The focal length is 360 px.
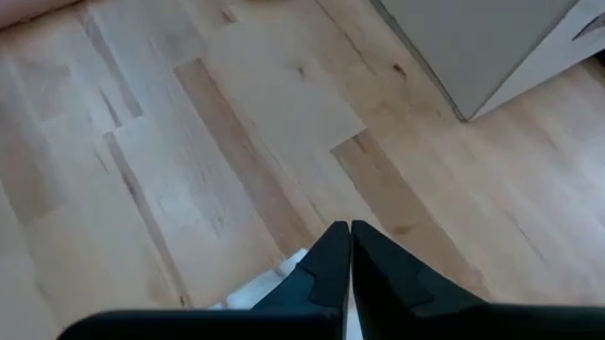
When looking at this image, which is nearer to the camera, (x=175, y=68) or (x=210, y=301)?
(x=210, y=301)

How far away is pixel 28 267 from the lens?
292 mm

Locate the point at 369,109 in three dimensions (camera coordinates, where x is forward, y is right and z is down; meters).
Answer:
(0.351, 0.067, -0.060)

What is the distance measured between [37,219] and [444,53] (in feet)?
1.270

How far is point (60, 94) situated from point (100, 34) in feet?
0.250

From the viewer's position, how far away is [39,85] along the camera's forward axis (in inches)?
13.86

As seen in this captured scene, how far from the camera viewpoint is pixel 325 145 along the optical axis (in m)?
0.336

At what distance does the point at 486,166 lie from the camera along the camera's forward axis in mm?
331

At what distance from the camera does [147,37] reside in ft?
1.231

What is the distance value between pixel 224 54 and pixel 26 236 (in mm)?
239

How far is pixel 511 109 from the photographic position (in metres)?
0.354

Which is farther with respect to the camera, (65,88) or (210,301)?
(65,88)

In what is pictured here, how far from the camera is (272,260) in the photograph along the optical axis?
0.976 feet

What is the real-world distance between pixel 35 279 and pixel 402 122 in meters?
0.343

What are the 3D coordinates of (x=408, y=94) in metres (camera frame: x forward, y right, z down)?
(0.358, 0.108, -0.077)

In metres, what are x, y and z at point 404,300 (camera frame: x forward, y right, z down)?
(0.060, 0.018, 0.022)

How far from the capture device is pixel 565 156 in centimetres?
33.6

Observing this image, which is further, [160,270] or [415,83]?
[415,83]

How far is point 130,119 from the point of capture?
34.1 cm

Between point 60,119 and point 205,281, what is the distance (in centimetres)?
20.6

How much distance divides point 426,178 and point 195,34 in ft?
0.910
